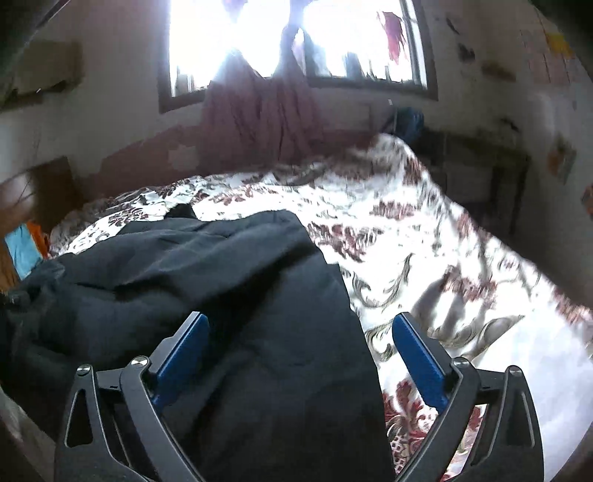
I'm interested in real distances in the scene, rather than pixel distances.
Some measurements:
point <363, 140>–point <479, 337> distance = 50.3 inches
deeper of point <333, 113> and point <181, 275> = point <333, 113>
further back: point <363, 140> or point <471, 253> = point <363, 140>
